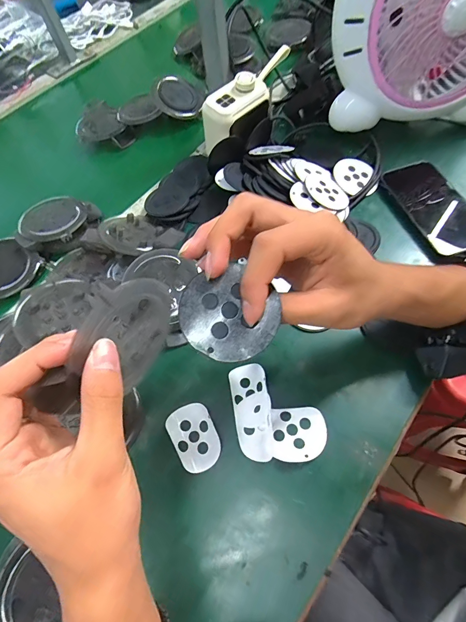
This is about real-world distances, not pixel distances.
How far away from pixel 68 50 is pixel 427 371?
0.86 meters

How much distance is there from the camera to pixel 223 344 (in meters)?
0.20

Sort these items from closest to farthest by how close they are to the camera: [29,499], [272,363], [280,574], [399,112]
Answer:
[29,499] < [280,574] < [272,363] < [399,112]

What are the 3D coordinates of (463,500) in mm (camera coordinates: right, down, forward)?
(648, 533, 921)

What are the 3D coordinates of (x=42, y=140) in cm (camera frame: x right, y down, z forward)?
(-45.7, -40.8, 78.4)

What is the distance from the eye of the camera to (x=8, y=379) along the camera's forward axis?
16.3 cm

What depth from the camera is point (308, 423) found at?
309 mm

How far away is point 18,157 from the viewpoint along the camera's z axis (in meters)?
0.79

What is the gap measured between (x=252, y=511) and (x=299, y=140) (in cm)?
48.0

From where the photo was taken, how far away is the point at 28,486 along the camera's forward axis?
0.16m

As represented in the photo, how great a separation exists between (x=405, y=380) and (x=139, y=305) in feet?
0.86

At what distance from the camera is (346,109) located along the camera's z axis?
18.50 inches

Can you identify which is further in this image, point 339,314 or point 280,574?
point 280,574

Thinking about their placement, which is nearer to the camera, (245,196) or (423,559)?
(245,196)

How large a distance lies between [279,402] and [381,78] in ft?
1.40

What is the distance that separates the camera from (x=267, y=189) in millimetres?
408

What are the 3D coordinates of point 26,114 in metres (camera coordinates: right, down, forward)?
(-0.462, -0.439, 0.730)

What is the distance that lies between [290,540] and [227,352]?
7.34 inches

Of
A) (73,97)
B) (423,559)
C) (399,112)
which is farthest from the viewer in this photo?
(73,97)

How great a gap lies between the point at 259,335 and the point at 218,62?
1.347 feet

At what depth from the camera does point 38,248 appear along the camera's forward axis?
1.449 feet

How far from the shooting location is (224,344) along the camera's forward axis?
0.20 meters

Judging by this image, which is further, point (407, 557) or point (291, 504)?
point (407, 557)
